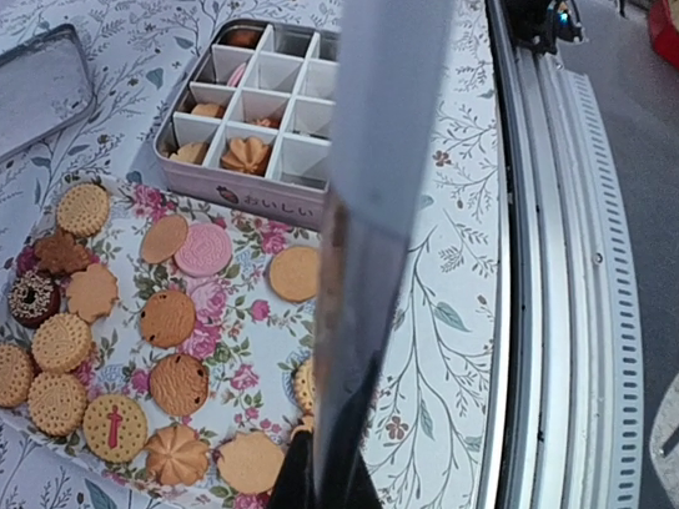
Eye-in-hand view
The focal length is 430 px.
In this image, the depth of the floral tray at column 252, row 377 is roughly 27.8 cm.
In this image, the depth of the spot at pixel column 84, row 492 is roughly 22.8 cm.
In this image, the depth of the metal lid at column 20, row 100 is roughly 34.9 cm.
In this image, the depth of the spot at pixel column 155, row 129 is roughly 35.6 cm.
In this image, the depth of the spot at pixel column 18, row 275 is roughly 27.0 cm.
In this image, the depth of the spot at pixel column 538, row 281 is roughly 33.8 cm.
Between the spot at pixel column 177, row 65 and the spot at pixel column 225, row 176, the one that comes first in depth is the spot at pixel column 225, row 176.
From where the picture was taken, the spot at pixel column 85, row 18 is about 41.7 cm away.
